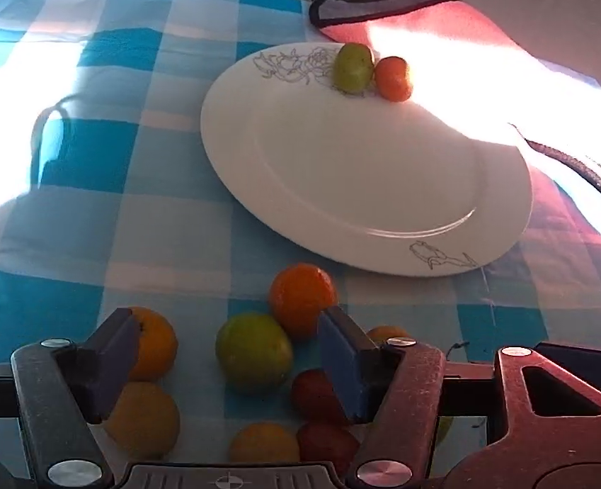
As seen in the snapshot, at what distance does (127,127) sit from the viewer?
11.36 inches

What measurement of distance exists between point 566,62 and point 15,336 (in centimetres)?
143.3

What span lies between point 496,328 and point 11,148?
0.279 m

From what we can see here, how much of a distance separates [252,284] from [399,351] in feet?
0.465

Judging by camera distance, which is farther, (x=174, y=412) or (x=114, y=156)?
(x=114, y=156)

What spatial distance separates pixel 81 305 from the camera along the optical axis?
217 millimetres

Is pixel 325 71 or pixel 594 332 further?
pixel 325 71

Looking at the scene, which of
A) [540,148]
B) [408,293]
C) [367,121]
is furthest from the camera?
[540,148]

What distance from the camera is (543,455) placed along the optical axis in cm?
6.6

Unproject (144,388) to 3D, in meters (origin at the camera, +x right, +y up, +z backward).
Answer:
(-0.056, -0.053, -0.183)

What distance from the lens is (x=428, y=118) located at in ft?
1.119

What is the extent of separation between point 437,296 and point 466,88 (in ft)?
0.622

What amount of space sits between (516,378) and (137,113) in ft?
0.887

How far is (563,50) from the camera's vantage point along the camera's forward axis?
1282mm

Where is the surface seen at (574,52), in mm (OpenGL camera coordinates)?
(805, 521, -1301)

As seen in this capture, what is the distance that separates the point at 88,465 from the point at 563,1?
197.5 centimetres

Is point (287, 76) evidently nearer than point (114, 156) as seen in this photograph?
No

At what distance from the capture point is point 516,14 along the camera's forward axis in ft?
4.397

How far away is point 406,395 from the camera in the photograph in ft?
0.285

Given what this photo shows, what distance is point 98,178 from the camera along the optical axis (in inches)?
10.26

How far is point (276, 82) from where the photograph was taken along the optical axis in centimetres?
32.9

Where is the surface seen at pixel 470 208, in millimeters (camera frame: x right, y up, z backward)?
(98, 19, -292)

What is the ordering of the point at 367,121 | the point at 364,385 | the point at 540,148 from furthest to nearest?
the point at 540,148
the point at 367,121
the point at 364,385
